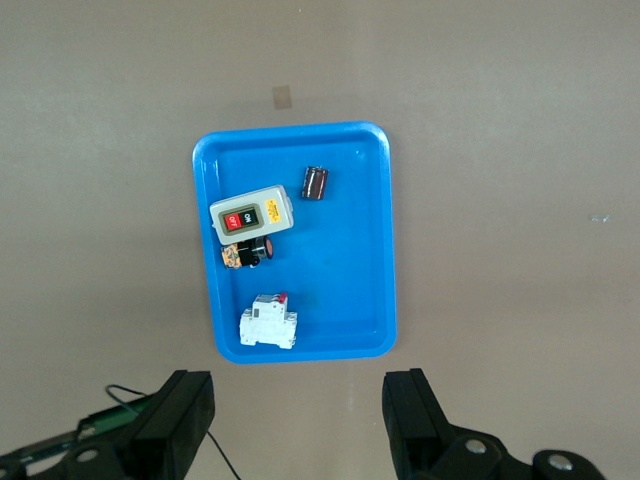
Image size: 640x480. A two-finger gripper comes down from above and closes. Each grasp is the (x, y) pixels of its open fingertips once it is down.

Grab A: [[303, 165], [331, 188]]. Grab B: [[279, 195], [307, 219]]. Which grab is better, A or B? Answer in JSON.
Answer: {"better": "A", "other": "misses"}

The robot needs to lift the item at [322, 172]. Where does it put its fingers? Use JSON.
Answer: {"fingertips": [[298, 178], [333, 186]]}

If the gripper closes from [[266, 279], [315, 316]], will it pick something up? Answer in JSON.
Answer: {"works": false, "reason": "slips"}

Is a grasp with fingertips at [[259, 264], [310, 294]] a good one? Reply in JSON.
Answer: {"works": false, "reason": "misses"}

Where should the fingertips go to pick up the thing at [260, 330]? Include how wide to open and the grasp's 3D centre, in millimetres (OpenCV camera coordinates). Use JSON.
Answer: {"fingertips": [[242, 307], [300, 326]], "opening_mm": 90, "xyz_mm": [-77, 108, 577]}

